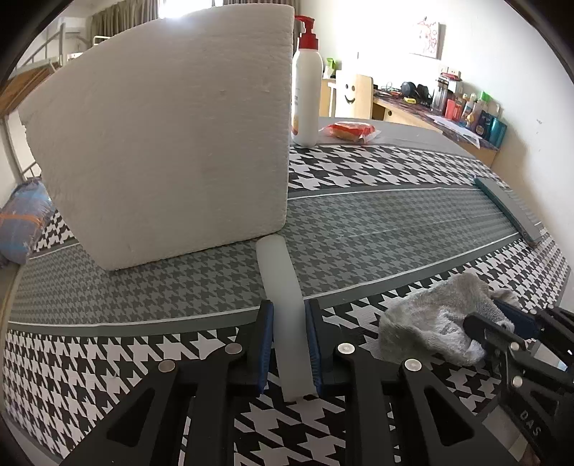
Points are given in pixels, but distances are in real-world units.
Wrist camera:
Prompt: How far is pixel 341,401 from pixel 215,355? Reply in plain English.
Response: My estimate is 7.2 centimeters.

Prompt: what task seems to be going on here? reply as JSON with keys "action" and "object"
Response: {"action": "pick up", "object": "white stick"}

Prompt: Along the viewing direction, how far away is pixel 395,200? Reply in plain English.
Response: It's 21.2 centimeters away.

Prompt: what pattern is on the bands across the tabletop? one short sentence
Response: The bands have a black and white checkered pattern.

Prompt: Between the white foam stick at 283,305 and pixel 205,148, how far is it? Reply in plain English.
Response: Around 9.9 centimeters, point to point.

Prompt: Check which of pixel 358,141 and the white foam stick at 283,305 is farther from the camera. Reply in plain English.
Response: Pixel 358,141 lies farther out.

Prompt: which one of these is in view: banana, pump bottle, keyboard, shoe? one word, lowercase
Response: bottle

